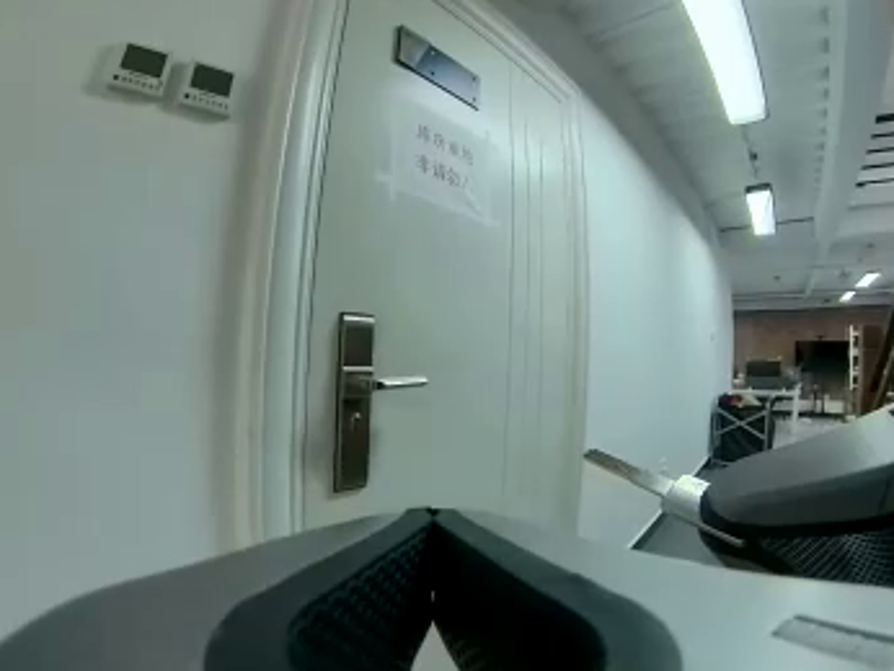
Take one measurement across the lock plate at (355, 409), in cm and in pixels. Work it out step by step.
True size ≈ 33.1 cm
Edges: (351, 492), (356, 314)
Apparent size = √((356 − 351)² + (492 − 314)²) = 178 px
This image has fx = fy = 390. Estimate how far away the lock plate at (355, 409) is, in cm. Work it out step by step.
Depth = focal length × true size / apparent size = 390 × 33.1 / 178 = 72.5 cm
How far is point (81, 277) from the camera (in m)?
0.410
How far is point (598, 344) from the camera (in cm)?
137.6
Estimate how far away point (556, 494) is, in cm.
116.3
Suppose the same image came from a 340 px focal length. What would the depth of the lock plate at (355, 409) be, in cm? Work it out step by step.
Depth = focal length × true size / apparent size = 340 × 33.1 / 178 = 63.2 cm
